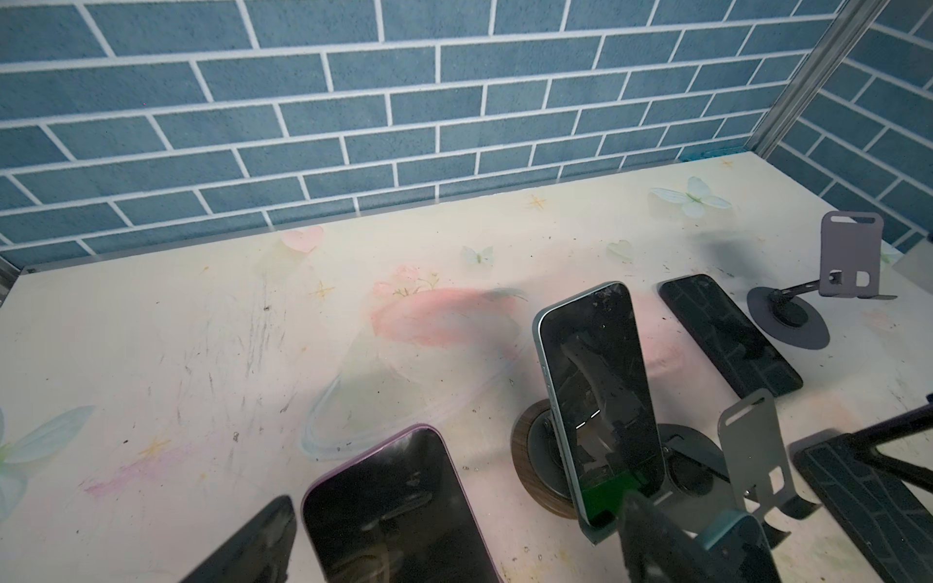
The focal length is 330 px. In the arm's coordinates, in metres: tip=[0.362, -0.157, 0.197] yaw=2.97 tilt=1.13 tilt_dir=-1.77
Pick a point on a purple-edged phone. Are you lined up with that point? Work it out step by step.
Purple-edged phone: at (390, 523)
Spot straight below the gripper: (442, 543)
Gap right in the image ≈ -0.025 m
Gap up in the image ≈ 0.007 m
Image right, in the arm's axes = (cos(yaw), sin(yaw)) = (cos(2.97), sin(2.97)) = (-0.985, 0.171)
Image up, in the arm's axes = (-sin(yaw), cos(yaw)) = (-0.171, -0.985)
Move = gap right × image right + gap up × image up = -0.025 × (-0.985, 0.171) + 0.007 × (-0.171, -0.985) = (0.023, -0.011) m
Target = tip + move = (0.362, -0.157) + (0.023, -0.011) = (0.385, -0.168) m
Length of the move = √(0.023² + (-0.011)²) = 0.025 m
Lined up (within 0.02 m)? 0.025 ≥ 0.02, so no
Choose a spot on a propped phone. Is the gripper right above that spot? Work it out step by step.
Propped phone: at (584, 331)
Spot straight below the gripper: (442, 543)
Gap right in the image ≈ 0.087 m
Gap up in the image ≈ 0.102 m
Image right, in the arm's axes = (cos(yaw), sin(yaw)) = (cos(2.97), sin(2.97)) = (-0.985, 0.171)
Image up, in the arm's axes = (-sin(yaw), cos(yaw)) = (-0.171, -0.985)
Move = gap right × image right + gap up × image up = 0.087 × (-0.985, 0.171) + 0.102 × (-0.171, -0.985) = (-0.103, -0.086) m
Target = tip + move = (0.362, -0.157) + (-0.103, -0.086) = (0.259, -0.243) m
Length of the move = √((-0.103)² + (-0.086)²) = 0.134 m
Lined up (within 0.02 m)? 0.134 ≥ 0.02, so no
